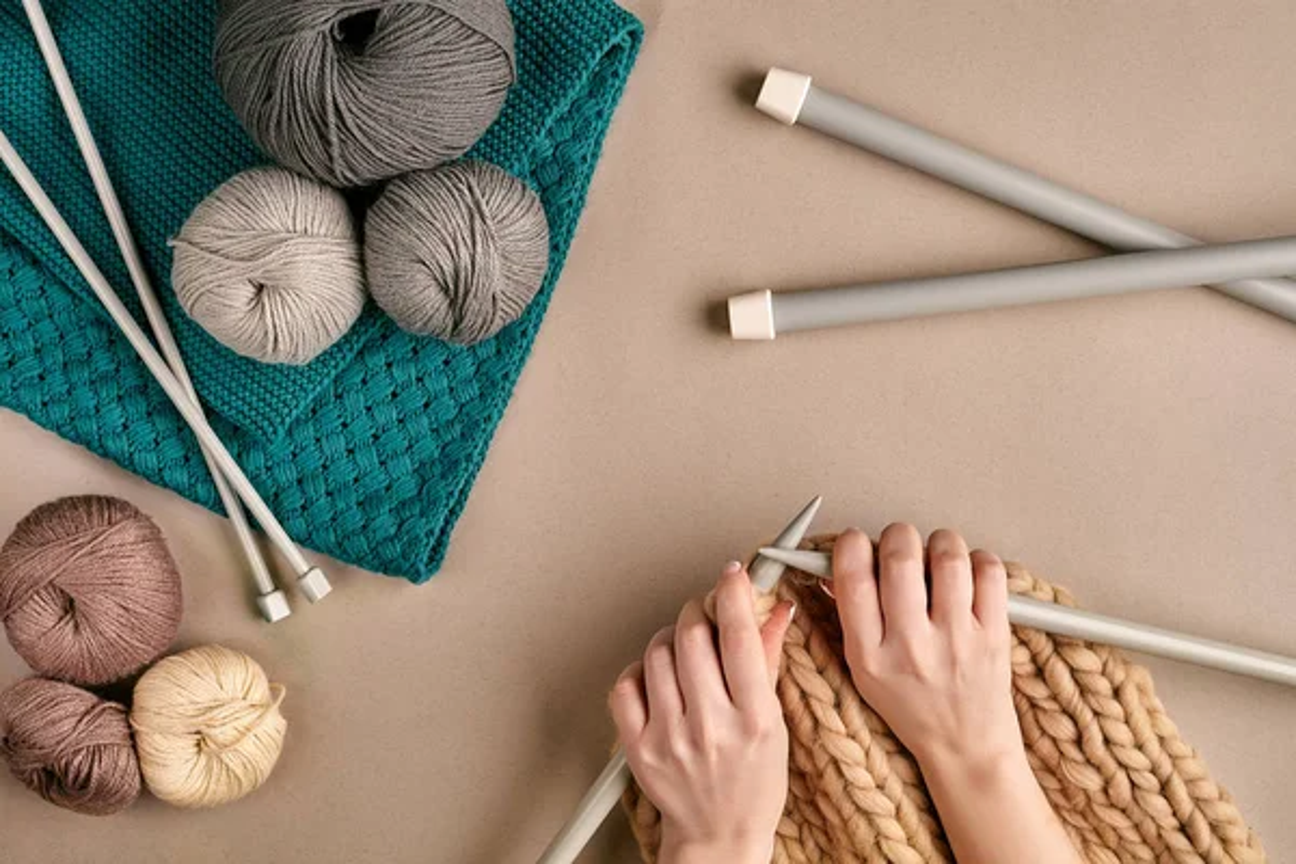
1. Compute the norm of the vector from the knitting needle at (1102, 627) to the beige knitted yarn at (206, 726). [millimeters] Answer in JSON.
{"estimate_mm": 434}
2. Point (1087, 422) is how far from the camera in millimeters? Answer in JSON.
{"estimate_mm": 1017}
3. Please determine how far apart the light gray yarn ball at (271, 266) and point (1087, 422) are. [millimeters] Answer in JSON.
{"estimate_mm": 413}
4. The light gray yarn ball at (271, 266) is how far from the camera in millimeters? Answer in JSON.
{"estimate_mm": 935}
